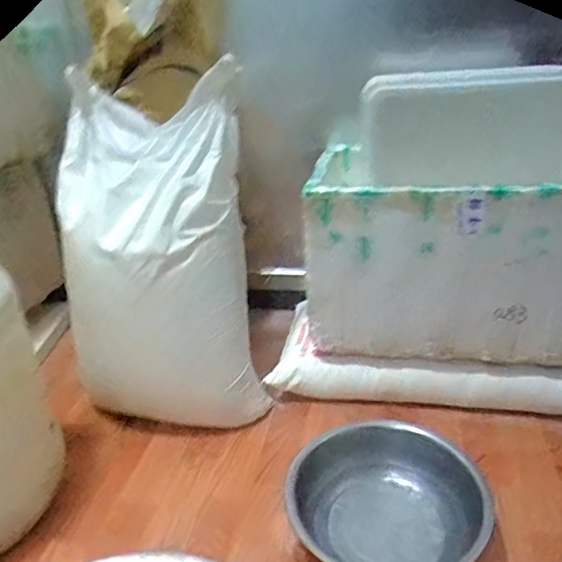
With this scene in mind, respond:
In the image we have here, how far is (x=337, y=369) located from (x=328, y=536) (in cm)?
43.4

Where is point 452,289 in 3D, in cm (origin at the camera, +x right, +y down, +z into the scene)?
(38.2, 1.8, 115.4)

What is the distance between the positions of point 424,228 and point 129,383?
0.742m

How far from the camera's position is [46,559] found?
36.74 inches

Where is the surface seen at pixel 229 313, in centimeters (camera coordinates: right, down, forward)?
(-11.8, 7.5, 119.0)

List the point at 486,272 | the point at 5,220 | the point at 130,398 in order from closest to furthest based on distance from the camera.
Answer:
the point at 486,272
the point at 130,398
the point at 5,220

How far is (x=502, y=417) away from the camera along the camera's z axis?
1.225 metres

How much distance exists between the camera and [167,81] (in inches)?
49.84

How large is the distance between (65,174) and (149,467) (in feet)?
2.190

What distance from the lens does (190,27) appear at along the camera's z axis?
1212 mm

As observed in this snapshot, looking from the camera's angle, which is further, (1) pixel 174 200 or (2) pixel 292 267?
(2) pixel 292 267

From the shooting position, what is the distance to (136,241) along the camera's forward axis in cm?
102.7

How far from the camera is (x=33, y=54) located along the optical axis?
150.0cm

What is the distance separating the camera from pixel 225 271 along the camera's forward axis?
1.144 meters

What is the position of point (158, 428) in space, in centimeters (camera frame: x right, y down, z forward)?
(-29.7, 35.7, 125.8)

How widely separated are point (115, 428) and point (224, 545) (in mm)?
457

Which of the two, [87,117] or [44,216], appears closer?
[87,117]

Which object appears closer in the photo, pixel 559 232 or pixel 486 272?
pixel 559 232

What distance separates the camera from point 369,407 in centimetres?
126.8

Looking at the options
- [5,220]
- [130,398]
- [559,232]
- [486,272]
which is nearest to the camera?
[559,232]

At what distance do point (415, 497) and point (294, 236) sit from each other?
2.615ft

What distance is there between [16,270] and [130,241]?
0.717 meters

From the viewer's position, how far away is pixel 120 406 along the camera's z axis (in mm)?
1243
